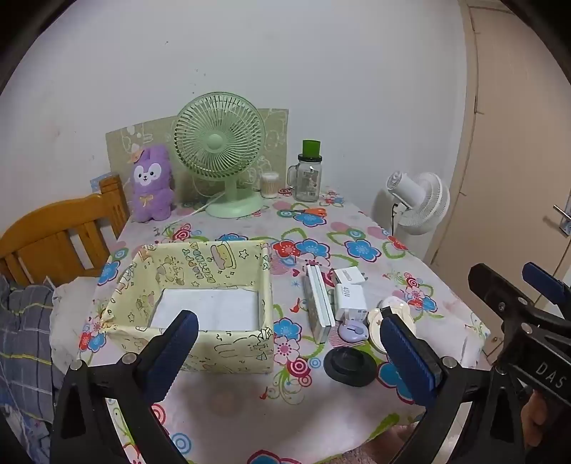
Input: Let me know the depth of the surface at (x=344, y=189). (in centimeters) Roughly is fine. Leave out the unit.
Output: 86
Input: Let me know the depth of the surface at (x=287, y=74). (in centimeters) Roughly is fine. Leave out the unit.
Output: 53
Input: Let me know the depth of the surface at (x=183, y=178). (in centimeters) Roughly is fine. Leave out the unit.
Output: 62
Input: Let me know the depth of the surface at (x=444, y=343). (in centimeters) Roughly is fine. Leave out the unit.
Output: 26
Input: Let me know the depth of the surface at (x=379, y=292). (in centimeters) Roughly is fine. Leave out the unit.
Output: 36
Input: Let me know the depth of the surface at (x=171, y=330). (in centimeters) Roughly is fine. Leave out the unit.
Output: 8
